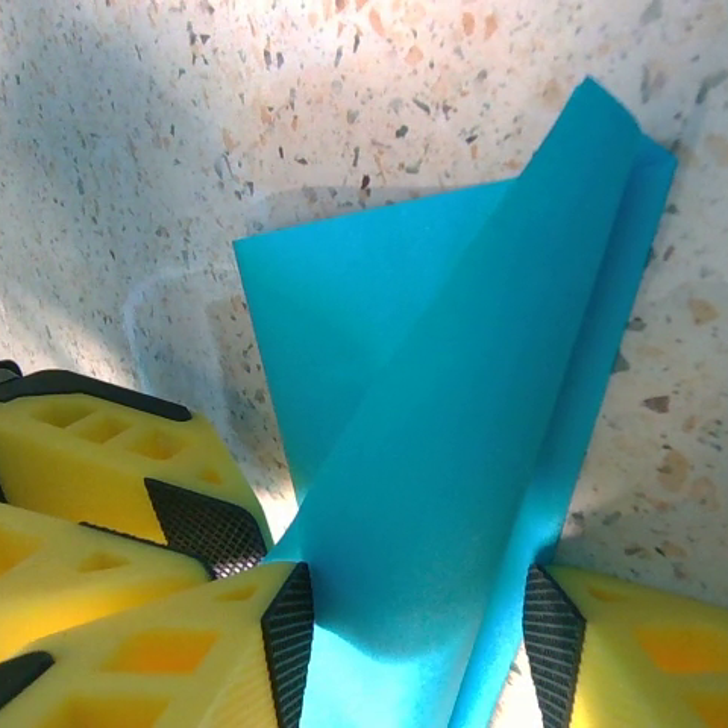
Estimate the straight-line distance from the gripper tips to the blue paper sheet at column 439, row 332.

0.046 meters

